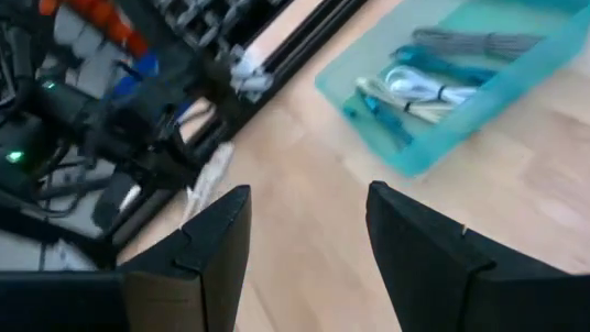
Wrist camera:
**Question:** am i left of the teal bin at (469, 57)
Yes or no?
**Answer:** yes

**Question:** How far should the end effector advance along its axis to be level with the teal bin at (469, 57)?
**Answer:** 35.7 cm in the pointing direction.

